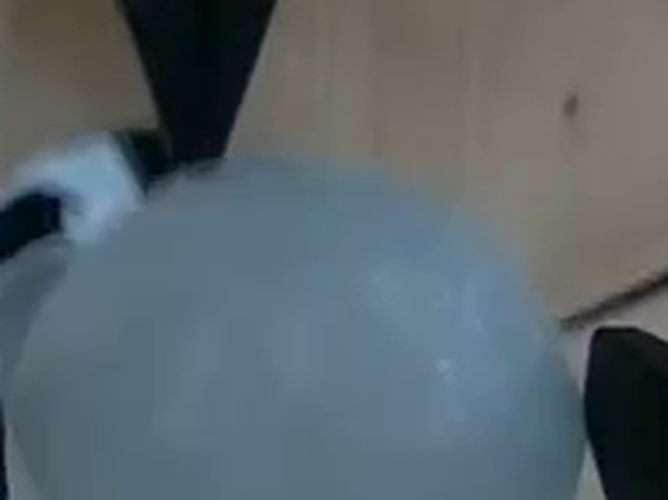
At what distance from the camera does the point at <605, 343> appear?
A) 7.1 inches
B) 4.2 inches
B
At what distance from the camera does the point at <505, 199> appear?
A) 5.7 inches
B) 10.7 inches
B
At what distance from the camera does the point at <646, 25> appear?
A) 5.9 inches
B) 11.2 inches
B
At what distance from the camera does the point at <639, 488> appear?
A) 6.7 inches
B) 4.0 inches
B
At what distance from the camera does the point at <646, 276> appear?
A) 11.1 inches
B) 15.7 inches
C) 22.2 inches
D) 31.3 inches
A
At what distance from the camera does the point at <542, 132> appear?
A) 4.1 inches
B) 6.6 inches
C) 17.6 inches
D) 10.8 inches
D
